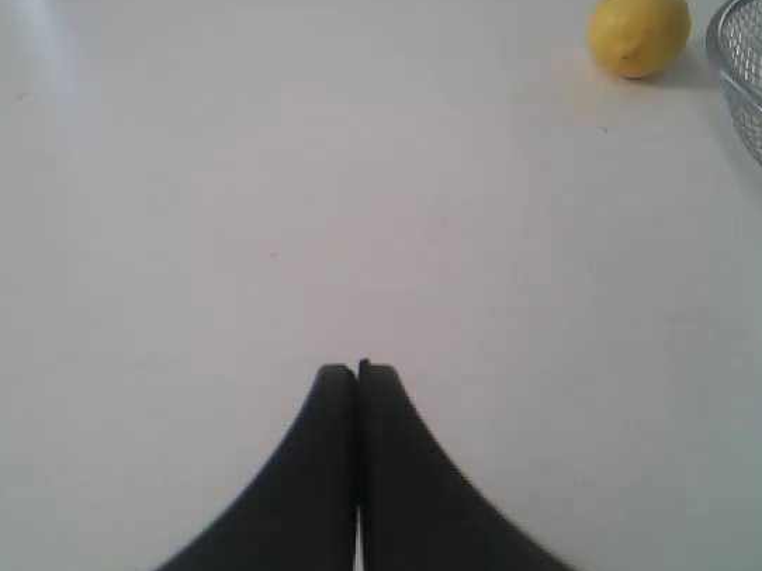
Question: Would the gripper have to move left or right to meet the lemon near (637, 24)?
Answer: The lemon near (637, 24)? right.

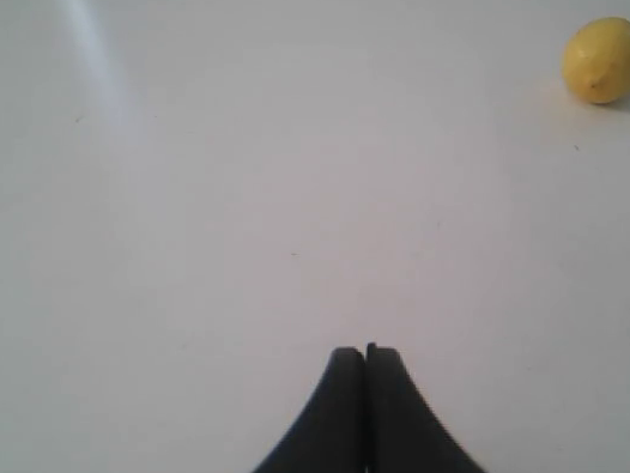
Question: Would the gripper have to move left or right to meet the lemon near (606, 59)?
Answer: The lemon near (606, 59)? right.

